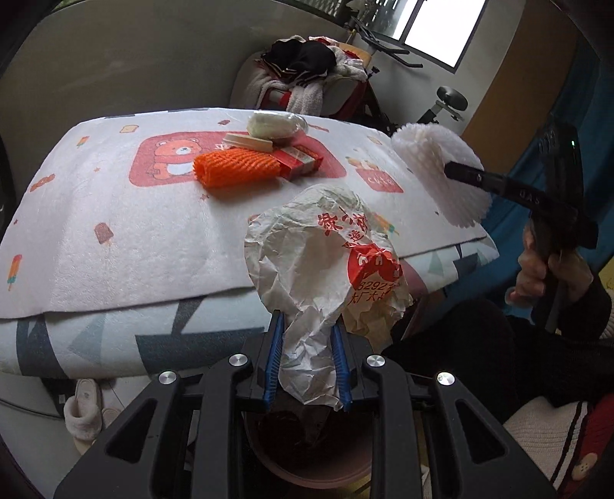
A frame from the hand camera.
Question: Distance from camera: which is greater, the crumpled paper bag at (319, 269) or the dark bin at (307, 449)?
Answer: dark bin

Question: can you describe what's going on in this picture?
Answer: a gripper is holding a crumpled white paper bag with red writing over a round bin. behind it is a surface covered with a cartoon-print mat with a few small items on it, and someone's hand on the right is holding another gripper with something white and fluffy. there's a pile of clothes and part of an exercise bike at the back.

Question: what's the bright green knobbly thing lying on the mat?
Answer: it's actually orange, with a bumpy, net-like texture

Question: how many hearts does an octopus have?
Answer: three

